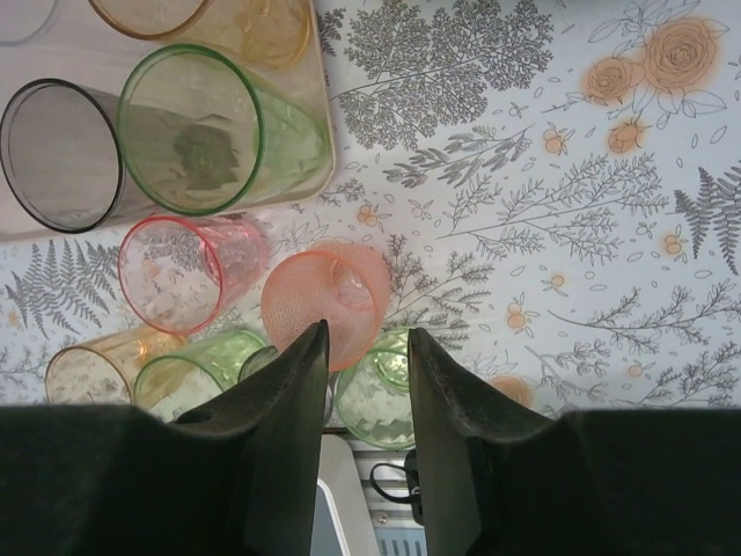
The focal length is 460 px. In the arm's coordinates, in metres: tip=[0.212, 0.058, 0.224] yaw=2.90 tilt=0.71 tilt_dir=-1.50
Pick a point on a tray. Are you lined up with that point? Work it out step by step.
Tray: pixel (81, 51)
Going straight down, the gripper lands at: (443, 247)
Offset right in the image ≈ -0.310 m
Offset up in the image ≈ 0.159 m
Image right, in the arm's axes = (cos(yaw), sin(yaw)) = (cos(2.90), sin(2.90)) = (-0.971, 0.239)
Image up, in the arm's axes = (-sin(yaw), cos(yaw)) = (-0.239, -0.971)
Move = offset right * image right + offset up * image up = -0.310 * (-0.971, 0.239) + 0.159 * (-0.239, -0.971) = (0.263, -0.228) m
Target = tip + move = (0.212, 0.058) + (0.263, -0.228) = (0.475, -0.170) m
Distance to move = sqrt(0.263^2 + (-0.228)^2) = 0.348 m
Lined up (within 0.02 m)? 0.348 >= 0.02, so no
